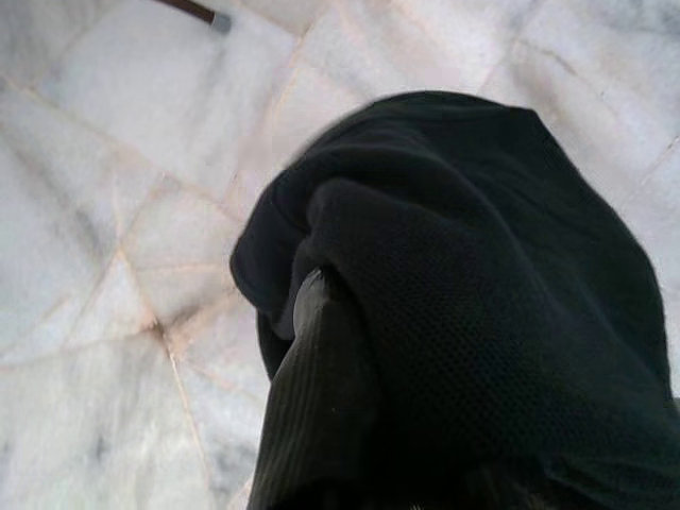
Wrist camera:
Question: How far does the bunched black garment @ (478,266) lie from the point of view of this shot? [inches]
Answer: 2.7 in

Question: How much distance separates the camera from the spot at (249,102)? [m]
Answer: 0.668 m

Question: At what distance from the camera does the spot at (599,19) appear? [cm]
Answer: 64.0 cm

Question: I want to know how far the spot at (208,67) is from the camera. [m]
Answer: 0.673 m

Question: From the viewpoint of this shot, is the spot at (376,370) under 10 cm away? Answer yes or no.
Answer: Yes

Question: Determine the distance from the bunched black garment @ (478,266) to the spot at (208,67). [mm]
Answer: 713 mm

